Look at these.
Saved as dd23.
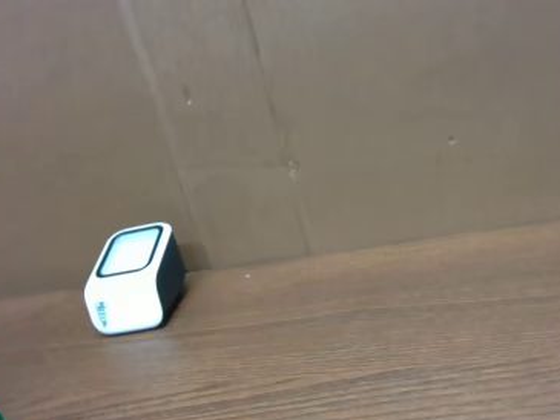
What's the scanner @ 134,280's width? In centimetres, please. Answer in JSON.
{"estimate_cm": 12}
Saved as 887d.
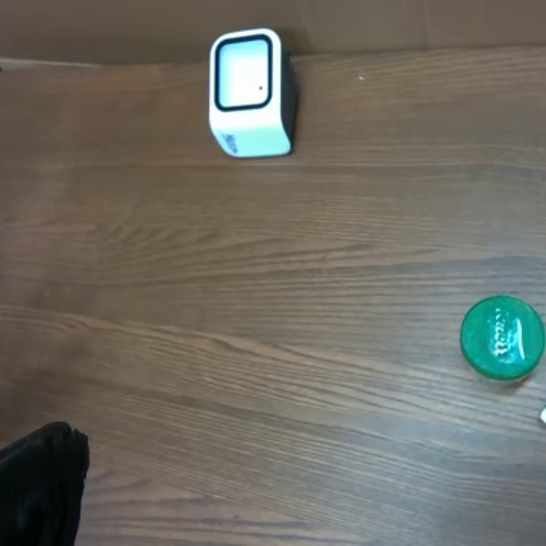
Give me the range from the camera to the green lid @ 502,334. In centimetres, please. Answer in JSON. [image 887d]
{"estimate_cm": 39}
